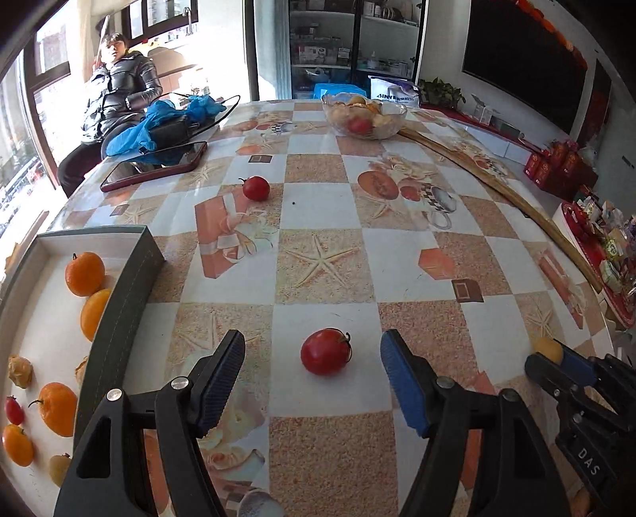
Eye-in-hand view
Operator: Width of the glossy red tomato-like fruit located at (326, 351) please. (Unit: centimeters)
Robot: It measures about 2.5 cm.
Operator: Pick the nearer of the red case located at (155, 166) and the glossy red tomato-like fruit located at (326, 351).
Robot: The glossy red tomato-like fruit, by the look of it.
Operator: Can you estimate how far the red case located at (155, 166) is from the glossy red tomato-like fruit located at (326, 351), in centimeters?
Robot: ~30.4 cm
